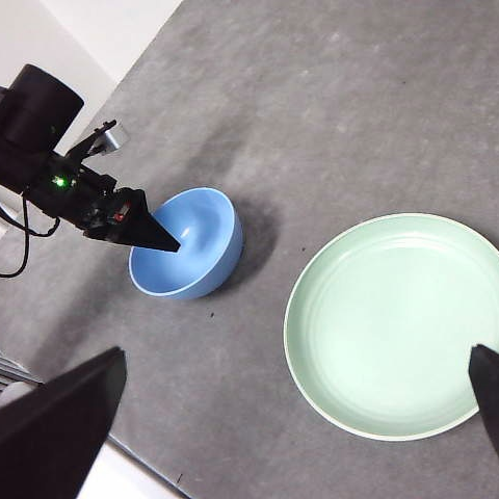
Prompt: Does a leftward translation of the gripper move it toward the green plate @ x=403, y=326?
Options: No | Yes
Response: No

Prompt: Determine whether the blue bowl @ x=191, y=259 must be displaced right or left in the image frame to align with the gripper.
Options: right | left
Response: right

